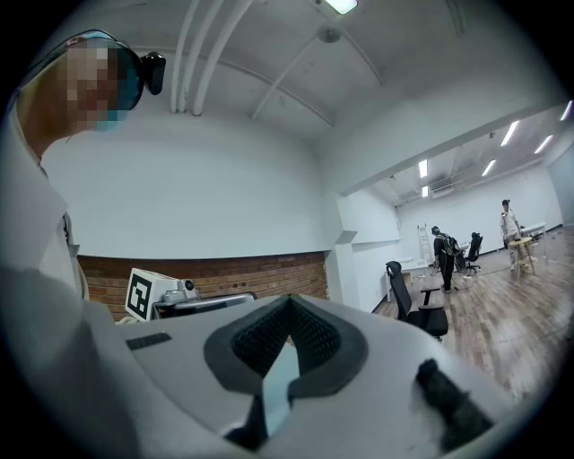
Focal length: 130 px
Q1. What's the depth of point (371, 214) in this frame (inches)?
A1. 121.9 inches from the camera.

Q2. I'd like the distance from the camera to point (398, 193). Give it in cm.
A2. It's 451.6 centimetres away.

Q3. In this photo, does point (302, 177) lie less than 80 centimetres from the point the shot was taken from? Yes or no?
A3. no

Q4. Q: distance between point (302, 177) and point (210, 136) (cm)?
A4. Best guess: 117.5 centimetres.

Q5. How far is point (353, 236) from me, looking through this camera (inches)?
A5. The depth is 72.1 inches.

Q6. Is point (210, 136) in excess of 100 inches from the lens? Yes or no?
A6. no

